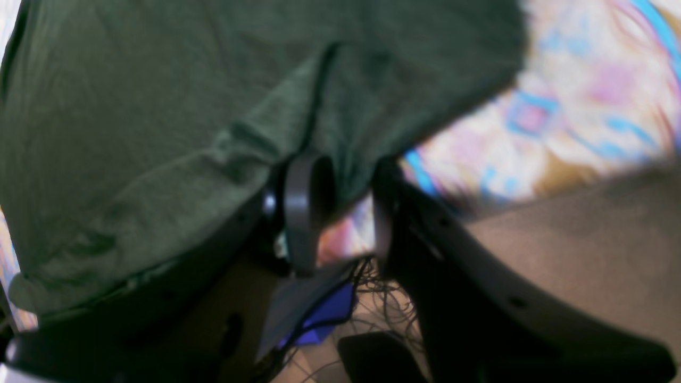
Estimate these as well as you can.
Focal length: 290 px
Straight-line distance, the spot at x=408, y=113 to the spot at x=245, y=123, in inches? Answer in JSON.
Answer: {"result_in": 3.2}
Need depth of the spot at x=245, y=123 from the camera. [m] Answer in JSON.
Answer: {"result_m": 0.144}
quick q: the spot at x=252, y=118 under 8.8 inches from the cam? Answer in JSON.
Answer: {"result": true}
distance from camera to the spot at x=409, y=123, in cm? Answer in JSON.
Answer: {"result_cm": 10.4}
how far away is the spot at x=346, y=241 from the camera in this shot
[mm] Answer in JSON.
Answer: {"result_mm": 129}
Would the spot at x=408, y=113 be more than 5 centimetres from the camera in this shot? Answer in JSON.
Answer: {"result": true}
